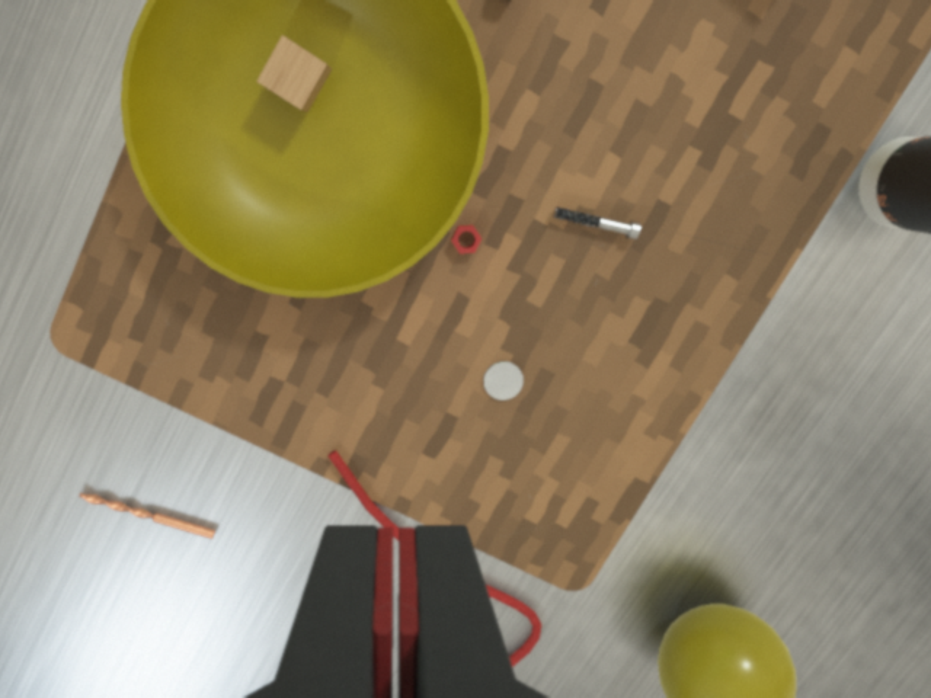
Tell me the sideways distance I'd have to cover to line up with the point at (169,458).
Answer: Left 12.1 cm.
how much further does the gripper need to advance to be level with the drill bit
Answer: 29.4 cm.
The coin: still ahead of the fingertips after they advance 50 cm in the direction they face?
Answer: No.
